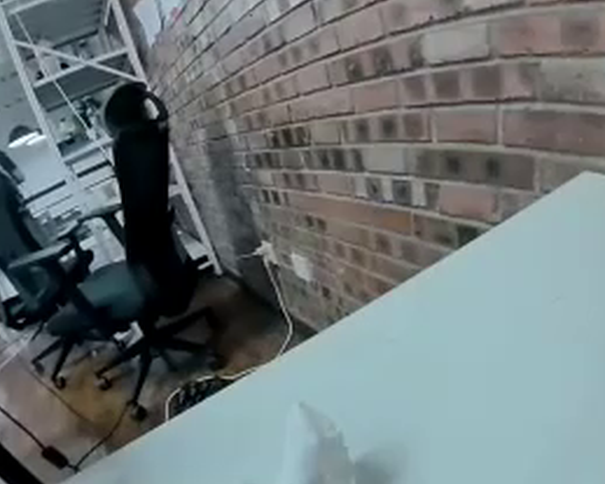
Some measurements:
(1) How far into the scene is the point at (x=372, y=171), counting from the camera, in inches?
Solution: Depth: 29.2 in.
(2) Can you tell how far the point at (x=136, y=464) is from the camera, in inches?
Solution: Looks like 5.5 in.
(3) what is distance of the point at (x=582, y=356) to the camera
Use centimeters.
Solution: I'd say 14.1 cm.
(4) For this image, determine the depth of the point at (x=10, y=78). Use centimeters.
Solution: 332.8 cm, roughly.
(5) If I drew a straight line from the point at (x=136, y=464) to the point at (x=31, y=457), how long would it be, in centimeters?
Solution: Approximately 168.4 cm.
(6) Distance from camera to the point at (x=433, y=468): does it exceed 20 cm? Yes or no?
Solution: No.
